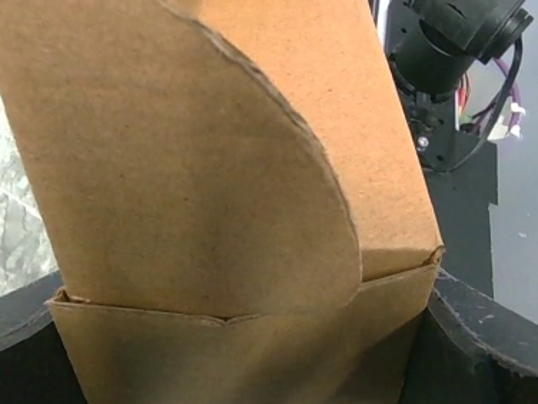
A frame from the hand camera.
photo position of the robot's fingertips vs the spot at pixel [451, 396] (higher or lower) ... Higher.
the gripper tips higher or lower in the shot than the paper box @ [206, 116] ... Lower.
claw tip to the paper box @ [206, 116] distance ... 90 mm.
